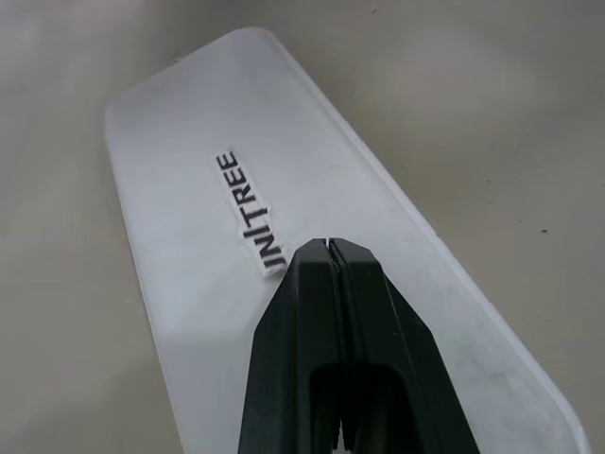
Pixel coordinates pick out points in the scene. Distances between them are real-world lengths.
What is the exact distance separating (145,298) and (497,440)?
0.102m

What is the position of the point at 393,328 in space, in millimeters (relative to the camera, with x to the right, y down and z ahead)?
(15, 17, 63)

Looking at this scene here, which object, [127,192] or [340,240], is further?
[127,192]

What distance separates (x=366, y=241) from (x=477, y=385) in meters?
0.044

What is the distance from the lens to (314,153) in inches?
4.78

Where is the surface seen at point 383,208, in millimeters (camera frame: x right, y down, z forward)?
(23, -6, 108)

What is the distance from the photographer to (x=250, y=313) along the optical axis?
0.332 feet

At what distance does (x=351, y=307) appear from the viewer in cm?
6.6

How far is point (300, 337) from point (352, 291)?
0.014 m

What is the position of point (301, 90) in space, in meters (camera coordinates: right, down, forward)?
(-0.001, -0.052, 0.139)

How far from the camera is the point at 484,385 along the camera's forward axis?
8.2 cm

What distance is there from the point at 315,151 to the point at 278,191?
0.061 ft

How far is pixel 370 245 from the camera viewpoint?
10.3 centimetres

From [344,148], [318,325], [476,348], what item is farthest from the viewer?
[344,148]

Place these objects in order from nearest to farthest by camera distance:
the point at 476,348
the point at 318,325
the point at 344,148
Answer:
the point at 318,325 < the point at 476,348 < the point at 344,148

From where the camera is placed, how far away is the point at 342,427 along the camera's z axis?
6.5 centimetres

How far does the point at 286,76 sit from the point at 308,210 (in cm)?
6.4

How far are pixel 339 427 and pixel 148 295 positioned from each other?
0.076 metres

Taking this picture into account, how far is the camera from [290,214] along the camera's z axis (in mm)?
112

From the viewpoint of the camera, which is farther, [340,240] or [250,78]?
[250,78]

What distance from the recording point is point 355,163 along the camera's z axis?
0.117 metres

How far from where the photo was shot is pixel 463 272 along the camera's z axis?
0.099 metres
